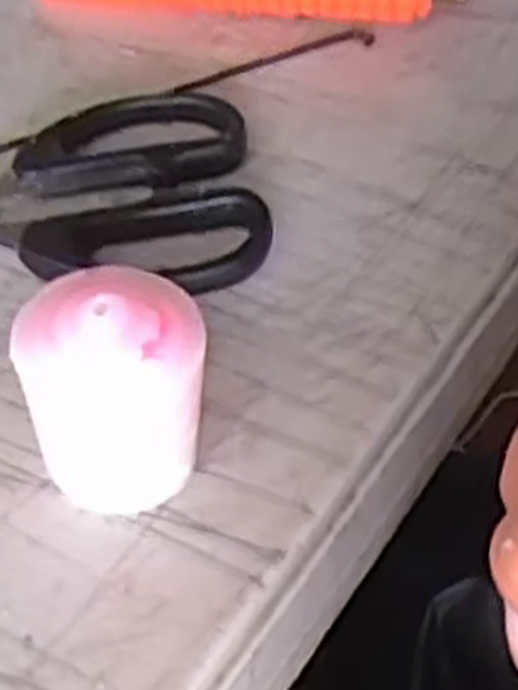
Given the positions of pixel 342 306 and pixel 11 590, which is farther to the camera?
pixel 342 306

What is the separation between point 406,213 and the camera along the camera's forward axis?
0.322 metres

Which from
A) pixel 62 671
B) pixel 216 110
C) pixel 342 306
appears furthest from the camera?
pixel 216 110

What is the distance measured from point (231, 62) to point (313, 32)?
0.092ft

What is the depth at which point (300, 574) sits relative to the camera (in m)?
0.251

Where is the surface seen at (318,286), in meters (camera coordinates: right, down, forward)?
(0.015, -0.014, 0.302)

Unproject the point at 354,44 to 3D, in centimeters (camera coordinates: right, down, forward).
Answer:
(2.9, -9.1, 37.3)

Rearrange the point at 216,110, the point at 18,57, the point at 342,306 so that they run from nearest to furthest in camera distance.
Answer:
the point at 342,306 → the point at 216,110 → the point at 18,57

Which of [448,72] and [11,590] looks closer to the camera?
[11,590]

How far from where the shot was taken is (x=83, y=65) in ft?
1.206

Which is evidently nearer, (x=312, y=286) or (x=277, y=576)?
(x=277, y=576)

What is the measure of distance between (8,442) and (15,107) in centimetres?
12.9

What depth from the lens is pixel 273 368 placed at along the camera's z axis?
28.3cm

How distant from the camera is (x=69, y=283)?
0.781 ft

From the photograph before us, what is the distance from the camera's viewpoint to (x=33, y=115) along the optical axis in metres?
0.348

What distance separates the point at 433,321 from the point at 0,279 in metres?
0.110

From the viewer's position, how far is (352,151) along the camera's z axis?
0.337 m

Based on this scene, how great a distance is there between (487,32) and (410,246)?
0.100 meters

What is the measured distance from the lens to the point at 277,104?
1.157ft

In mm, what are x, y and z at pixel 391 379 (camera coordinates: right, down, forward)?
(31, 8, 282)

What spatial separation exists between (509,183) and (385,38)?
6.8cm

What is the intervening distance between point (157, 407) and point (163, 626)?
0.044 metres

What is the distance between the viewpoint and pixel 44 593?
23.7cm
